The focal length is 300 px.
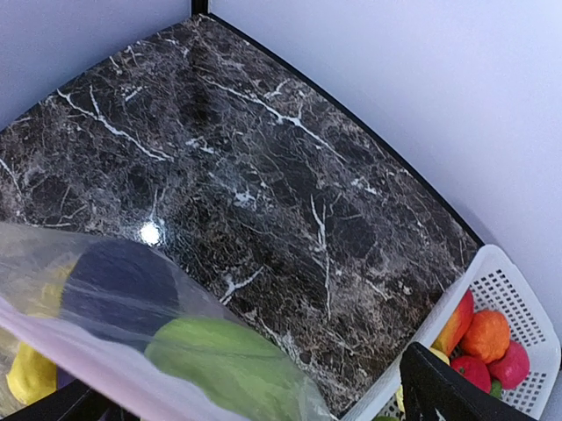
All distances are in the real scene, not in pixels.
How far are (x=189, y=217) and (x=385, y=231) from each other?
27.5cm

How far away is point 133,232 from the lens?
0.354 meters

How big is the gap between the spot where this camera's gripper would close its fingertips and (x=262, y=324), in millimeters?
260

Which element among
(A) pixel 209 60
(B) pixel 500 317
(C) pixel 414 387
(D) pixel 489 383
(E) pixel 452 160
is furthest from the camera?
(A) pixel 209 60

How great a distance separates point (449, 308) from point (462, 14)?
359mm

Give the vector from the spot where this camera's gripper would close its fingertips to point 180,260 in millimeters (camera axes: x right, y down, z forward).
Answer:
(-113, 8, 259)

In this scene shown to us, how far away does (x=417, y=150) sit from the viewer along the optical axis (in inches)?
18.55

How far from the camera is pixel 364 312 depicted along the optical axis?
1.202ft

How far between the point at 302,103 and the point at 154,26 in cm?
37.1

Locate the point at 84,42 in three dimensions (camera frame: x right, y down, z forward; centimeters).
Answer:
(-35.7, -32.0, 43.1)

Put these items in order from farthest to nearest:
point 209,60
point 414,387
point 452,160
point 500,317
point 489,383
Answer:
point 209,60
point 452,160
point 500,317
point 489,383
point 414,387

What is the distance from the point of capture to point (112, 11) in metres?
0.429

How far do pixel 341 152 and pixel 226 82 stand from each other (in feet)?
0.739

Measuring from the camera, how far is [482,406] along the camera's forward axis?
0.050m

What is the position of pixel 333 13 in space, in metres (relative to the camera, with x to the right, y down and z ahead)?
(0.097, -0.317, 0.405)

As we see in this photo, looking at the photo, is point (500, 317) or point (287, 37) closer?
point (500, 317)

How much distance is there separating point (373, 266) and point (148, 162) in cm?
34.4

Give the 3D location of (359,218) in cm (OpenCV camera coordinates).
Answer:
(12.4, 1.1, 41.8)

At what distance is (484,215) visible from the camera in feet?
1.435

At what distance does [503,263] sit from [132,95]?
0.614 m

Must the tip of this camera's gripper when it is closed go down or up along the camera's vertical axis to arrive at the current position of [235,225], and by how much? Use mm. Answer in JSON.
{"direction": "up", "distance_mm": 33}

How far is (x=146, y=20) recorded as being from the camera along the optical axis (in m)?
0.500

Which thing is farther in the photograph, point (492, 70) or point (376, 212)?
point (376, 212)

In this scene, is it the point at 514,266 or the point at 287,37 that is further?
the point at 287,37

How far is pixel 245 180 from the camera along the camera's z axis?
1.345 ft

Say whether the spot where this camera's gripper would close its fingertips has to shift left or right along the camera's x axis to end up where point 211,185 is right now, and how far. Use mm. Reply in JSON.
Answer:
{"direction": "left", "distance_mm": 83}

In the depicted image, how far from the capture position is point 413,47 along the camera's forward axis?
14.05 inches
